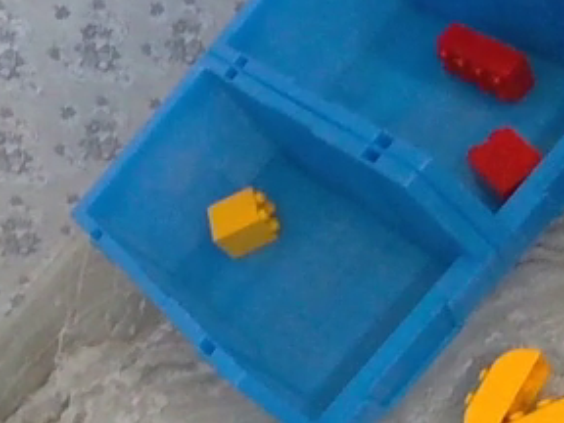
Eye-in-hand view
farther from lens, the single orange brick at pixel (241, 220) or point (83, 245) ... point (83, 245)
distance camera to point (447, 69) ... 58.2 centimetres
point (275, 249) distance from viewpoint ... 58.2 centimetres
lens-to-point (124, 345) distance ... 60.9 centimetres
